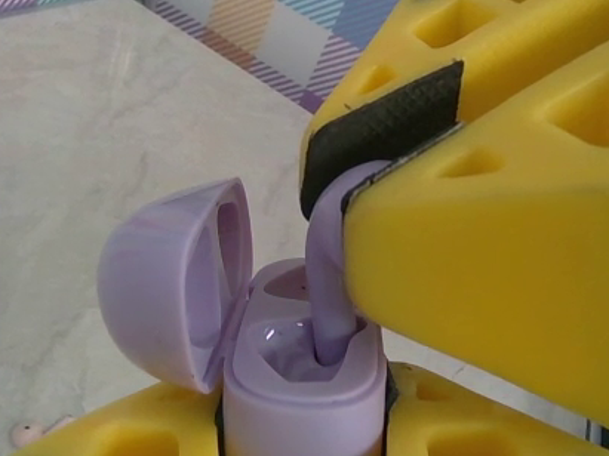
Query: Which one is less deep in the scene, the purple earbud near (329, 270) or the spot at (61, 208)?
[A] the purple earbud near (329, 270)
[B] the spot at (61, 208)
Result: [A]
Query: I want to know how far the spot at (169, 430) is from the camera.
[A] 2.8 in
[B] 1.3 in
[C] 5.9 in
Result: [A]
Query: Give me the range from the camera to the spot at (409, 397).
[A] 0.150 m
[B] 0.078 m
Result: [B]
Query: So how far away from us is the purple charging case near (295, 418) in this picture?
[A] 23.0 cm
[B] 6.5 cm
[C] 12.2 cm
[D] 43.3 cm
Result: [B]
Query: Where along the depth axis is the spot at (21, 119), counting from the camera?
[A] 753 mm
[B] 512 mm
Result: [B]
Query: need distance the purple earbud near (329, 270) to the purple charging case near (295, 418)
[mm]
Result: 17 mm
